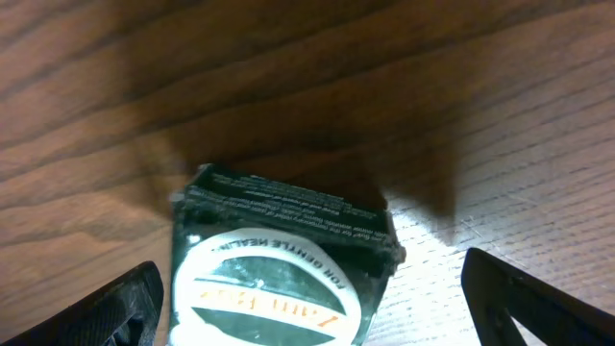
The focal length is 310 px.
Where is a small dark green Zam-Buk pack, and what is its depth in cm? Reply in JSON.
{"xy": [289, 255], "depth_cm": 8.3}
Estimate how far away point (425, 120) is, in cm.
9.3
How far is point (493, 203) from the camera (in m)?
0.099
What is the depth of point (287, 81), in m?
0.093
